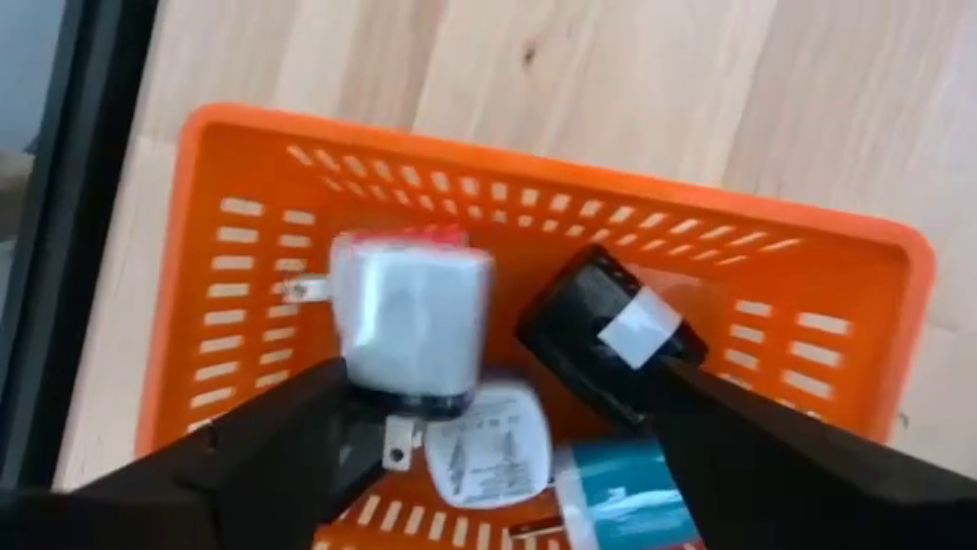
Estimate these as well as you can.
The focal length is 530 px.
Input: Where's the orange tray located at x=221, y=244 relative to the claw, left or right?
Output: left
Input: Aligning with the white label located at x=646, y=327. Lateral correction? Vertical correction? Give it in inches. Digits only. Positive means right and down.
Output: 1.3, -0.2
Input: How much further along its pointing direction must the tool tip go to reach the level of the white label located at x=646, y=327? Give it in inches. Digits only.
Output: 0.6
Input: Quick check: fingertips to the orange tray located at x=221, y=244, along the approach axis, how far? Give it in inches. Digits only.
Output: 0.9
